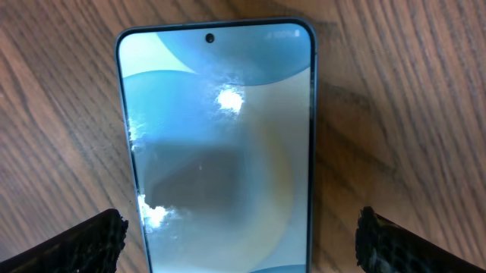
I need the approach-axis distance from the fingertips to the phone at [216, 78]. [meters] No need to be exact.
0.02
